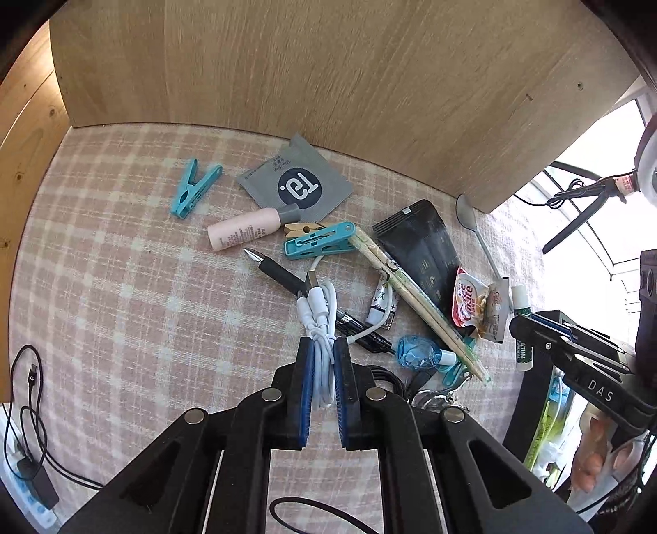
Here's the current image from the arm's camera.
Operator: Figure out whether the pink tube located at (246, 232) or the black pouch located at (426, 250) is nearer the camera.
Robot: The pink tube is closest.
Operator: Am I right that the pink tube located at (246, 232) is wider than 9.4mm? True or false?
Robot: true
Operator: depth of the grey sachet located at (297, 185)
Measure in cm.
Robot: About 21.9cm from the camera.
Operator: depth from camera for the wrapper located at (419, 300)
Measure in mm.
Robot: 199mm, roughly.
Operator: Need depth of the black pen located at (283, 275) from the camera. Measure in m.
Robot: The camera is 0.191m from the black pen located at (283, 275).
